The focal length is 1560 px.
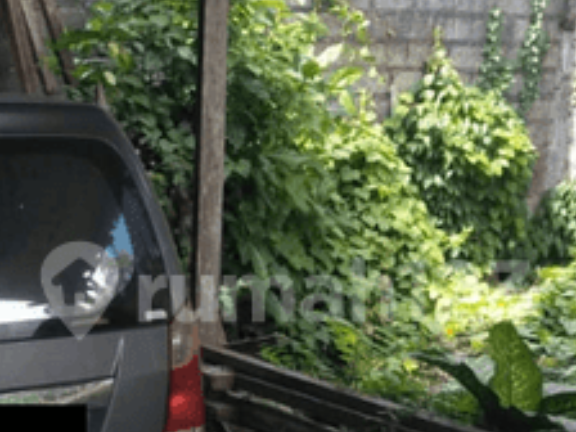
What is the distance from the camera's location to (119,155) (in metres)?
3.96

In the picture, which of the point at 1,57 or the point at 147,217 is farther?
the point at 1,57

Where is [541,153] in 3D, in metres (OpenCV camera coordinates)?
(2.13, -0.53, 13.11)

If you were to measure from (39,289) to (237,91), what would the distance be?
5223mm

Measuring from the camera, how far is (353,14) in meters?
10.4

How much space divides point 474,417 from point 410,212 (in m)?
4.04

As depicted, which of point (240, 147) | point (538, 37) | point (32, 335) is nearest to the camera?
point (32, 335)

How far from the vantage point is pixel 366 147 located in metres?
10.3

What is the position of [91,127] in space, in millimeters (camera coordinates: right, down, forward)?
(-494, -222, 3925)

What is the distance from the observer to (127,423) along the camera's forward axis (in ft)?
12.4

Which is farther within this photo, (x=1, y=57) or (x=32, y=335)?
(x=1, y=57)

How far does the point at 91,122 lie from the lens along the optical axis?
3.94 metres

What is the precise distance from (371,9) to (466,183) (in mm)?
1537

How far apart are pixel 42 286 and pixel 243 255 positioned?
16.5 feet

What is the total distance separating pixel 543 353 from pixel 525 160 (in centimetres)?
468

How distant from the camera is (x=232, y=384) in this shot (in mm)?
7209

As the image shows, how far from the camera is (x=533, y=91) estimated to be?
1284 cm

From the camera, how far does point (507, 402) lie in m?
5.92

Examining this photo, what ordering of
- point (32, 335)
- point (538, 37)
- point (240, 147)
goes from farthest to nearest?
point (538, 37) → point (240, 147) → point (32, 335)

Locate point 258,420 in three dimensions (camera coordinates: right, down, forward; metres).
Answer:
(-0.13, 0.91, 6.88)

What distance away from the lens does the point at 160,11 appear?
9121 mm

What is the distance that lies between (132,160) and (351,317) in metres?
5.18

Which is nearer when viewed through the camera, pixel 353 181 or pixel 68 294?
pixel 68 294
